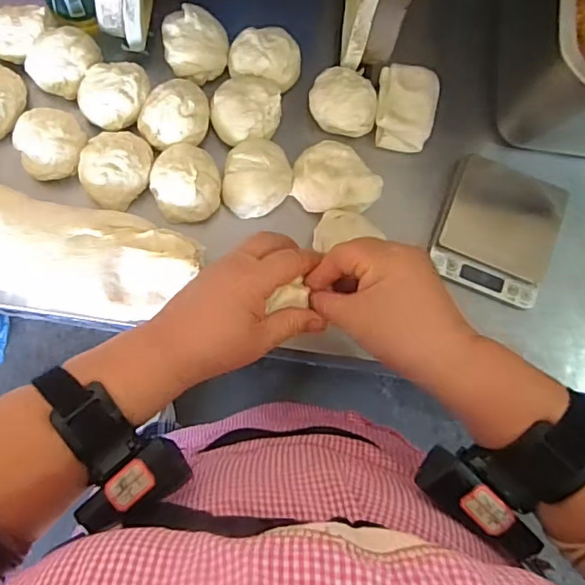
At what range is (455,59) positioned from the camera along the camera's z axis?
647 millimetres

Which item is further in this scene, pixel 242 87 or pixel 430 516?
pixel 242 87

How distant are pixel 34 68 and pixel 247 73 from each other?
215mm

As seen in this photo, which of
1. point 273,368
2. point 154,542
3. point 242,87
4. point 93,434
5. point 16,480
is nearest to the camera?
point 154,542

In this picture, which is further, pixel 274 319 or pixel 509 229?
pixel 509 229

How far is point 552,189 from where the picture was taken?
0.541 m

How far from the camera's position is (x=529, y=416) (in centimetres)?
32.5

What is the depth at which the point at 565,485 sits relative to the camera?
1.055 ft

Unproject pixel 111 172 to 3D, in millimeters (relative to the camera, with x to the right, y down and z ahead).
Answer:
(-171, -114, 466)

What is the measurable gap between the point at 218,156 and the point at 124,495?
13.46 inches

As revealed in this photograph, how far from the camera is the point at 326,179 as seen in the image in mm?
492

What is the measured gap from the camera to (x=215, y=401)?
4.134ft

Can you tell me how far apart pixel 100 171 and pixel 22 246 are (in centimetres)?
9.8

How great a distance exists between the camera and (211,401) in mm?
1259

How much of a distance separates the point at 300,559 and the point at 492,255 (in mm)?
386

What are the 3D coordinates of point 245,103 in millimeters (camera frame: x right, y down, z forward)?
(-48, -182, 489)

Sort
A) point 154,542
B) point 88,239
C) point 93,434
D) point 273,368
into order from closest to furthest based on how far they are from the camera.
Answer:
point 154,542
point 93,434
point 88,239
point 273,368

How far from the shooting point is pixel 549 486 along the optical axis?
1.074ft

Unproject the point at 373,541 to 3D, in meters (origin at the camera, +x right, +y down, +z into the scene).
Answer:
(0.032, 0.106, 0.249)

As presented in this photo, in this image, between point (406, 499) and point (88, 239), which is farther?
point (88, 239)

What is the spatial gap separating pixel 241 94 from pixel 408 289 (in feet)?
0.875

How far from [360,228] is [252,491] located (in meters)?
0.245

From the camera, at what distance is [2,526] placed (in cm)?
27.8
